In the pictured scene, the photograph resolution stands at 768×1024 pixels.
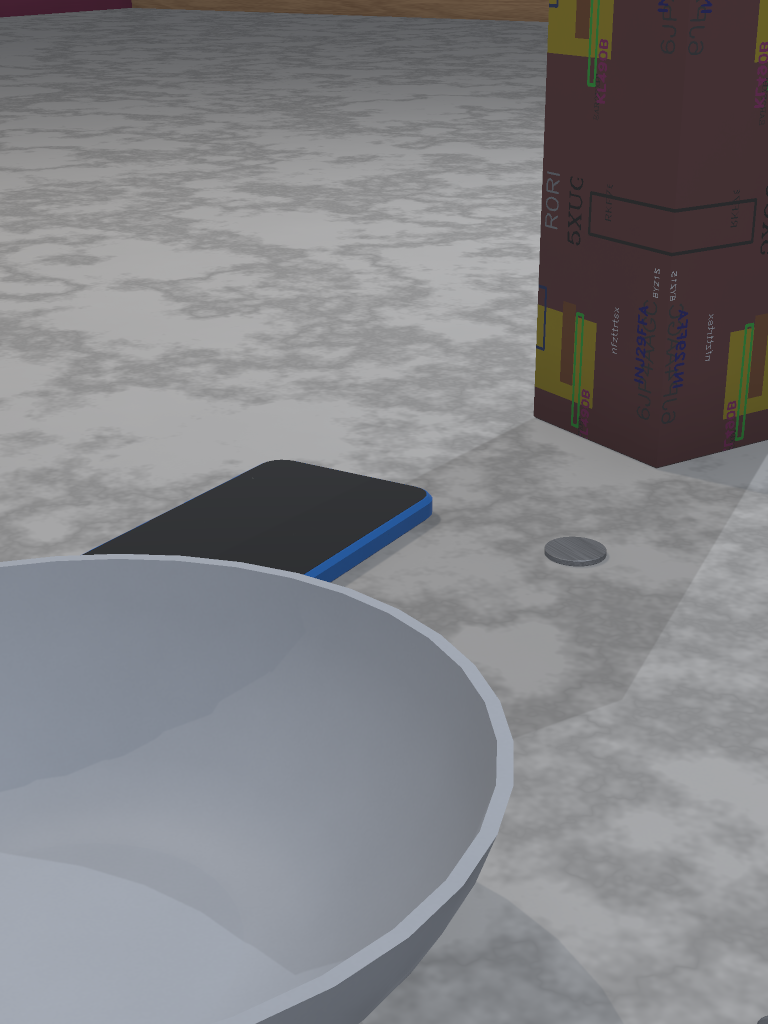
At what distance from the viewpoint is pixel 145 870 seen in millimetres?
309

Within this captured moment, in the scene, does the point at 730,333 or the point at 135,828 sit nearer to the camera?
the point at 135,828

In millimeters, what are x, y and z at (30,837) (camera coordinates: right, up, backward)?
(-77, -71, -319)

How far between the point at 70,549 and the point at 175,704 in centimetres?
15.1

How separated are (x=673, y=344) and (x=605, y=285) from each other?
1.48 inches

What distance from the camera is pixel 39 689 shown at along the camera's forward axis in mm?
340

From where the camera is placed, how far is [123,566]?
0.345 metres

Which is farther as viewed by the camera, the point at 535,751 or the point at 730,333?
the point at 730,333

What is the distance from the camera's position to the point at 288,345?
707 millimetres

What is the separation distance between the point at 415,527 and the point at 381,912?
230 mm

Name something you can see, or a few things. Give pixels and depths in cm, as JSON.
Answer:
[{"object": "coin", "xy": [575, 551], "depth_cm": 46.9}]

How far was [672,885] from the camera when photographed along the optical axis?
310 millimetres

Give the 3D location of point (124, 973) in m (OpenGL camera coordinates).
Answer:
(-0.049, -0.088, -0.278)

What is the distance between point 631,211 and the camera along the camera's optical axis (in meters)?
0.528

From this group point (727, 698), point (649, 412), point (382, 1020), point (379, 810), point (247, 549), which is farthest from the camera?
point (649, 412)

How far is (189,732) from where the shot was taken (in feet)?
1.102

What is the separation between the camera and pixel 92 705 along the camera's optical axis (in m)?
0.341

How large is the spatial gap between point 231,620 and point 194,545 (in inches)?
4.77
